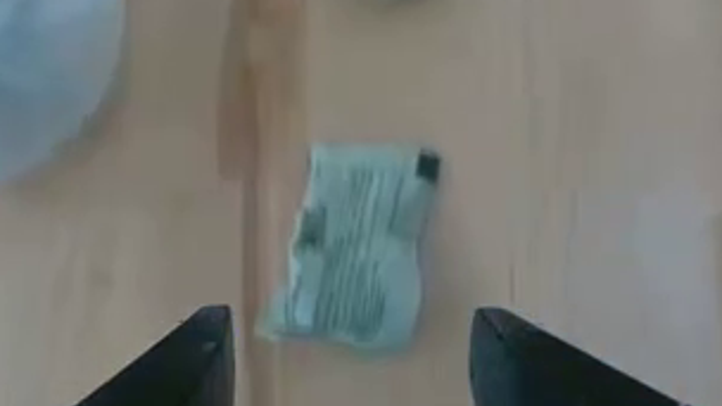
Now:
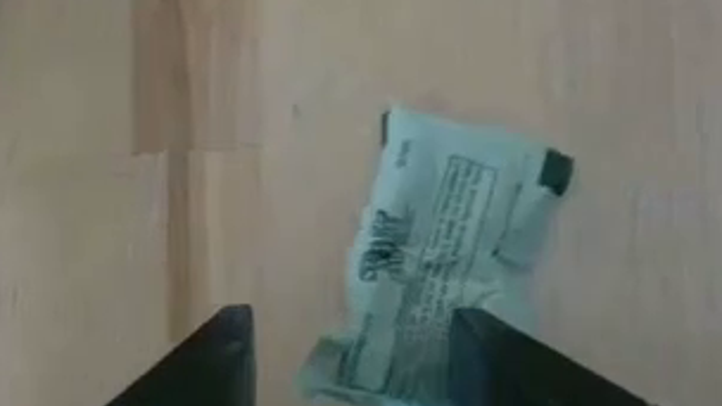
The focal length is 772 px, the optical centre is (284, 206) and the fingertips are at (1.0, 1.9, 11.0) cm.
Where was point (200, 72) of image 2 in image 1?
[266, 123]
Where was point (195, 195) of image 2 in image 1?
[262, 208]
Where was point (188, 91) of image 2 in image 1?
[257, 137]
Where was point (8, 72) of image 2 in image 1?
[136, 125]
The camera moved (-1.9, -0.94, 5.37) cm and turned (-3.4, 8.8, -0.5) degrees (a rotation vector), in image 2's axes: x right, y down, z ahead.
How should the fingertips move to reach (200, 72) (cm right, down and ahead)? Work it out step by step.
Same point in image 1: (266, 123)
Lens distortion: small
Without the rotation = (266, 123) rotated by (3.4, -8.8, 0.5) degrees = (146, 74)
Shift in x = 146 - 200 = -54 px
Pixels from centre = 146 - 284 = -138 px
Depth = (focal length · move right - pixels from centre · move ahead) / shift = (772 · (-1.9) - (-138) · 5.37) / (-54) = (-1466.8 - (-741.06)) / (-54) = -725.74 / (-54) = 13.4 cm
Right of the camera = (x - centre x) · depth / focal length = (200 - 284) · 13.4 / 772 = -1.5 cm
Down from the camera = (y - centre y) · depth / focal length = (72 - 206) · 13.4 / 772 = -2.3 cm
Offset = (right, down, depth) - fingertips = (-1.5, -2.3, 13.4) - (1.0, 1.9, 11.0) = (-2.5, -4.2, 2.4) cm
Between the fingers? no
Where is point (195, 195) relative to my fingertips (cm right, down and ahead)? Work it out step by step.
Same point in image 1: (262, 208)
Lens distortion: small
Without the rotation = (262, 208) rotated by (3.4, -8.8, 0.5) degrees = (142, 161)
Shift in x = 142 - 195 = -53 px
Pixels from centre = 142 - 284 = -142 px
Depth = (focal length · move right - pixels from centre · move ahead) / shift = (772 · (-1.9) - (-142) · 5.37) / (-53) = (-1466.8 - (-762.54)) / (-53) = -704.26 / (-53) = 13.3 cm
Right of the camera = (x - centre x) · depth / focal length = (195 - 284) · 13.3 / 772 = -1.5 cm
Down from the camera = (y - centre y) · depth / focal length = (195 - 206) · 13.3 / 772 = -0.2 cm
Offset = (right, down, depth) - fingertips = (-1.5, -0.2, 13.3) - (1.0, 1.9, 11.0) = (-2.5, -2.1, 2.3) cm
Between the fingers? no
